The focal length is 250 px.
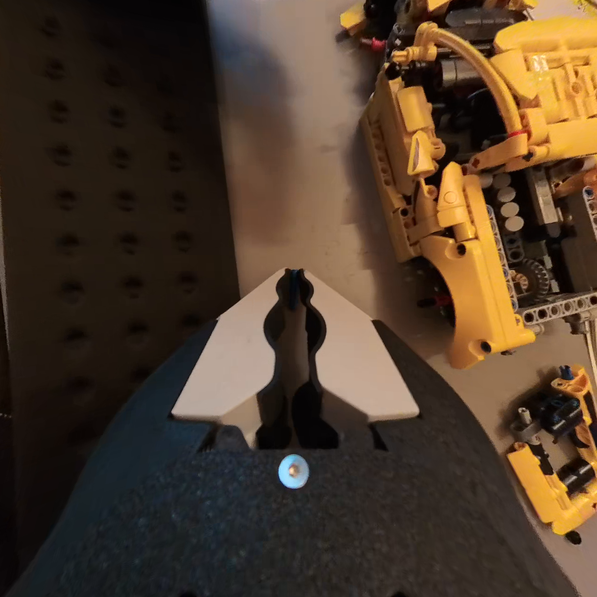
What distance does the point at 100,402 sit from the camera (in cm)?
11.2

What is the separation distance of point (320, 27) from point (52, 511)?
1.000 feet

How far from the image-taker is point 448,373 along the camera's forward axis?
0.536 feet

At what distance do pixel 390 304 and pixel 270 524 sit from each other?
0.14 metres

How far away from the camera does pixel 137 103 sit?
0.13 m

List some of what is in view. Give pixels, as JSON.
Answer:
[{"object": "small dark blue pin", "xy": [293, 287]}]

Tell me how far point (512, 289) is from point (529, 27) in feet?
0.38

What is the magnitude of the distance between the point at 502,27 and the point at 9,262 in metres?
0.27

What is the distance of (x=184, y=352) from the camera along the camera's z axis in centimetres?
8.2

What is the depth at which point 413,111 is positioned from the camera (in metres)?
0.13

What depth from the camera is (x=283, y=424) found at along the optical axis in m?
0.14

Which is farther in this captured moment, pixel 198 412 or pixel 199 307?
pixel 199 307

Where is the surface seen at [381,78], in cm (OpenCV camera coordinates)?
(4.6, -12.3, 14.0)

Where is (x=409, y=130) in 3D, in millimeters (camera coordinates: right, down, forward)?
(58, -87, 129)

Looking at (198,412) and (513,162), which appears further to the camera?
(513,162)

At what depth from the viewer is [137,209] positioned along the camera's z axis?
123 mm

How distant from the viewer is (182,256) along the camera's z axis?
127 millimetres
